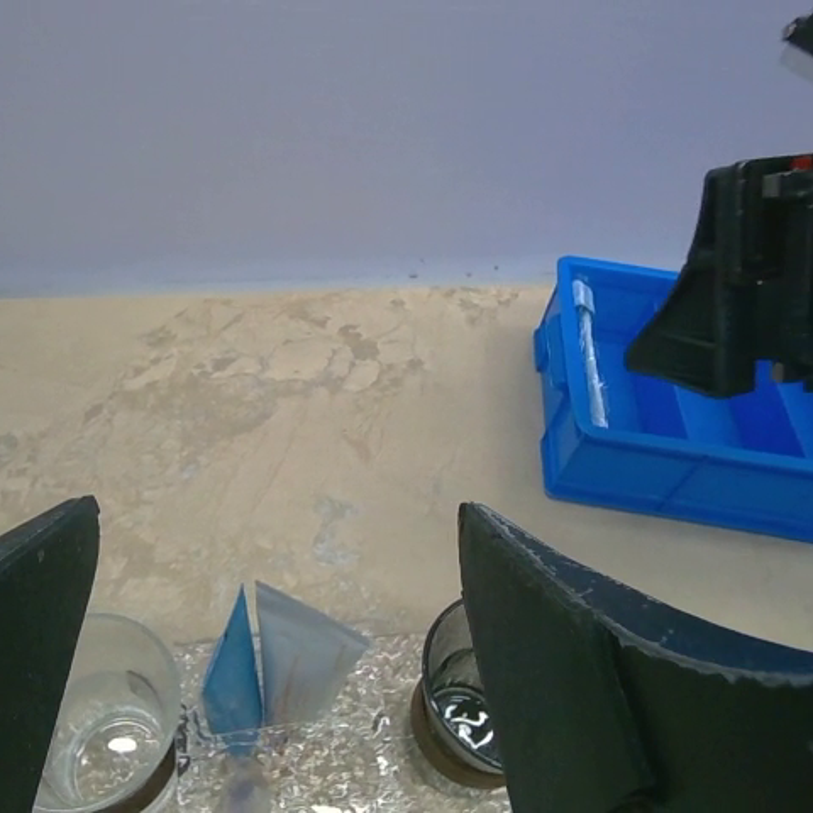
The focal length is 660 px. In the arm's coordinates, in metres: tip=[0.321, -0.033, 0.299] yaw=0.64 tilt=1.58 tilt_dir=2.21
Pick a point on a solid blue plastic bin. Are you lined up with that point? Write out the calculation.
Solid blue plastic bin: at (751, 461)
Where the gripper would land, going straight down: (272, 805)
Error right in the image ≈ 0.307 m
Error up in the image ≈ 0.178 m
Image right, in the arm's axes = (cos(yaw), sin(yaw)) = (cos(0.64), sin(0.64)) = (0.802, 0.597)
Image up, in the arm's axes = (-sin(yaw), cos(yaw)) = (-0.597, 0.802)
Move = error right * image right + error up * image up = 0.307 * (0.802, 0.597) + 0.178 * (-0.597, 0.802) = (0.140, 0.326) m
Goal = tip + move = (0.321, -0.033) + (0.140, 0.326) = (0.461, 0.293) m
Length of the move = sqrt(0.140^2 + 0.326^2) = 0.355 m
Lined up (within 0.02 m)? 0.355 >= 0.02, so no
